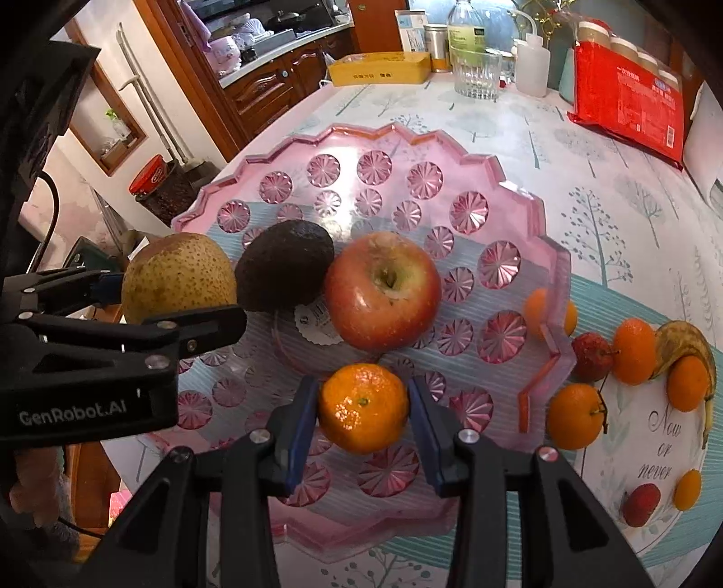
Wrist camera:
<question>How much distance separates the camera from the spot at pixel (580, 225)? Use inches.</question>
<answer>7.5 inches</answer>
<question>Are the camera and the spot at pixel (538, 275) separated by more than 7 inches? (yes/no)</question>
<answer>no</answer>
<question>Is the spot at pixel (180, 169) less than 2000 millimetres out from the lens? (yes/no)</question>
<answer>yes</answer>
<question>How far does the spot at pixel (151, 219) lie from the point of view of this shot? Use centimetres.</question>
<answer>104.0 centimetres</answer>
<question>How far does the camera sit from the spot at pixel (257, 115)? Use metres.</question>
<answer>1.022 metres</answer>
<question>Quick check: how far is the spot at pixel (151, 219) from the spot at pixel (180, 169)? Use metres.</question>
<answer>0.331 metres</answer>
